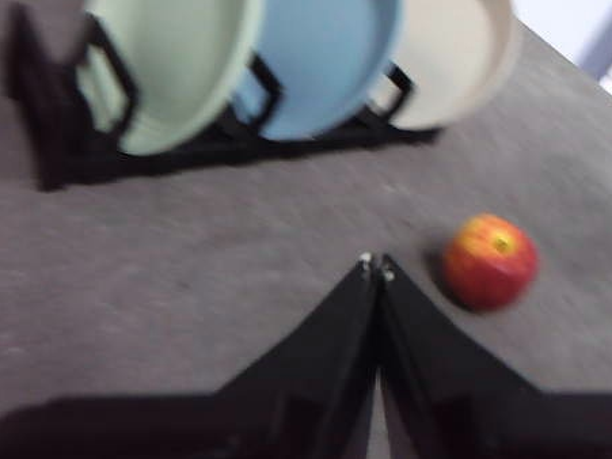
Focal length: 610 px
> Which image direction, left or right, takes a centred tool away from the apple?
Left
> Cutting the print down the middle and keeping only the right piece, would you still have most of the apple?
Yes
